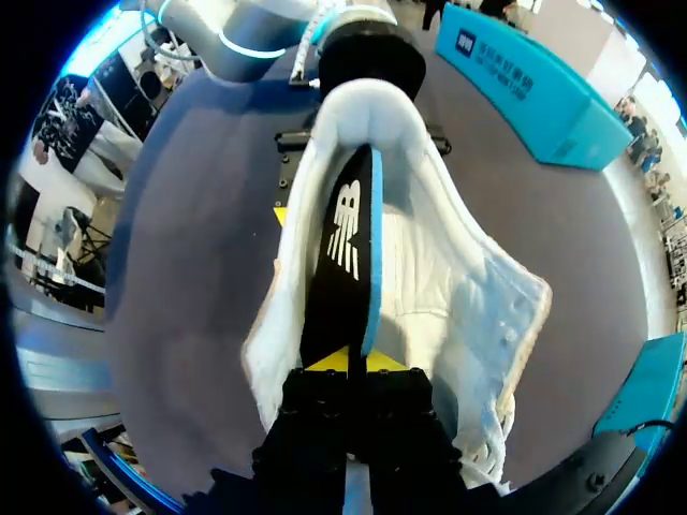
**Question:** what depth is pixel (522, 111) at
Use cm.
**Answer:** 20.5 centimetres

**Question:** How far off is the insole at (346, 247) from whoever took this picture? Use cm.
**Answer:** 10.1 centimetres

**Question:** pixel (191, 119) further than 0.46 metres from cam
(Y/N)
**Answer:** N

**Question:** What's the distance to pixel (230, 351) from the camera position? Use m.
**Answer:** 0.154 metres

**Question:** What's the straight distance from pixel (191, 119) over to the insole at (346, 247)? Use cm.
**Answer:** 39.5 centimetres

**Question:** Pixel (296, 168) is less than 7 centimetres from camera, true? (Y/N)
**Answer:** N

